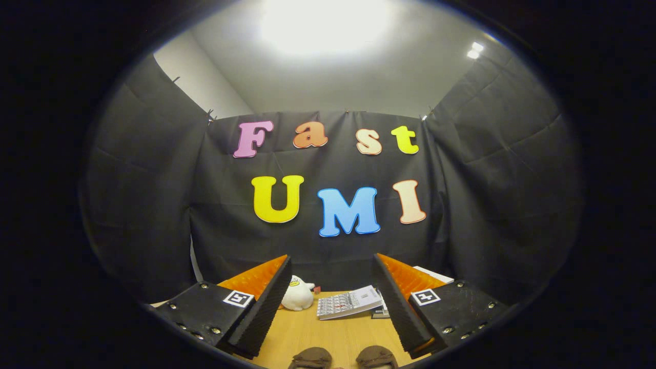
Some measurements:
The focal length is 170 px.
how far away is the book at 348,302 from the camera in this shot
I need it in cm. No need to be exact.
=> around 51 cm
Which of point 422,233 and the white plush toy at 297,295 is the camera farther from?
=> point 422,233
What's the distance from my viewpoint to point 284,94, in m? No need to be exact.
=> around 2.03 m
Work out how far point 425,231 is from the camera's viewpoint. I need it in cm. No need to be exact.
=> around 94 cm
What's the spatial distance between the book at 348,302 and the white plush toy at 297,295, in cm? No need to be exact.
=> around 20 cm
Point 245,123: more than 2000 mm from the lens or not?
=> nope
